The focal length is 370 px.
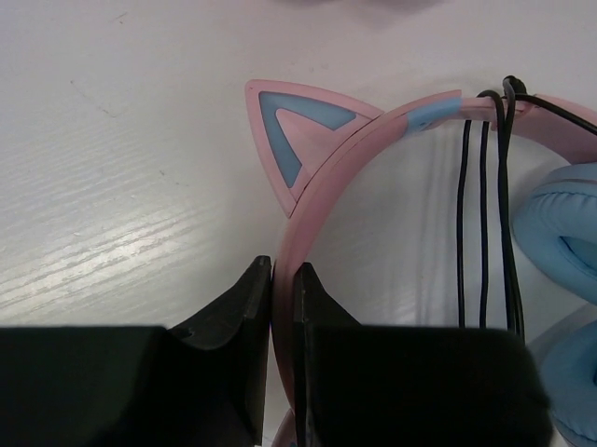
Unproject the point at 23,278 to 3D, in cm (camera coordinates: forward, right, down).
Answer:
(15.0, -11.4, 2.2)

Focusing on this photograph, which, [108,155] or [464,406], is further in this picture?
[108,155]

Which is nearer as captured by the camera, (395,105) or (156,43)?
(156,43)

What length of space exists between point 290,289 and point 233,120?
8.2 cm

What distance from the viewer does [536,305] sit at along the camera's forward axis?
0.193m

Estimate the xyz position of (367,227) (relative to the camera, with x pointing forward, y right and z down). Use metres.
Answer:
(0.175, 0.033, 0.000)

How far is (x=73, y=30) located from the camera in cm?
15.1

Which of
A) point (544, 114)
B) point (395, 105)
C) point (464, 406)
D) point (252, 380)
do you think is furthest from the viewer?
point (395, 105)

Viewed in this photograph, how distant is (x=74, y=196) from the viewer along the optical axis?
15.2 cm

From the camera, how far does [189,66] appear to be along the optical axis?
15.9 cm

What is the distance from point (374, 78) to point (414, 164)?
0.149 feet

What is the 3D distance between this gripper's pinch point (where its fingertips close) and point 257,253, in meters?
0.021

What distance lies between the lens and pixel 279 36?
166 millimetres

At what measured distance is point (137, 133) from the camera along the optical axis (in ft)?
0.513

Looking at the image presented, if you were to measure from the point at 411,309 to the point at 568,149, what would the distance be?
9.9 centimetres

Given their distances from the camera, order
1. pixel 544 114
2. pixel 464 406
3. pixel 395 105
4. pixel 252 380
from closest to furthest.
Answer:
pixel 464 406 → pixel 252 380 → pixel 544 114 → pixel 395 105

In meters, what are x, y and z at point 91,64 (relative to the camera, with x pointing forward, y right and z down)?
(0.152, -0.087, -0.068)

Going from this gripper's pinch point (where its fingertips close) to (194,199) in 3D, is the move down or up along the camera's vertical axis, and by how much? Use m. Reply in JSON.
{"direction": "up", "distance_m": 0.029}

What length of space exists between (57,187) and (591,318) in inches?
10.74

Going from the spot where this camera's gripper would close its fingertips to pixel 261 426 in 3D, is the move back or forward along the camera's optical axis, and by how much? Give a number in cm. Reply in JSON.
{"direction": "back", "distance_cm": 4.0}

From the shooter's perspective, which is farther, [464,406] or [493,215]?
[493,215]

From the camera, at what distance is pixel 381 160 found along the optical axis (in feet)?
0.577

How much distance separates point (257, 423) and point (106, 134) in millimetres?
129

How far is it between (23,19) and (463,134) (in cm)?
20.1

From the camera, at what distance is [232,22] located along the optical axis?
0.162 meters

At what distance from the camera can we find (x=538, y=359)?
0.193m

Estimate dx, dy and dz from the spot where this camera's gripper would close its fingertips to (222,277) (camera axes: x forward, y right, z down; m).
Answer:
(0.015, -0.028, 0.006)
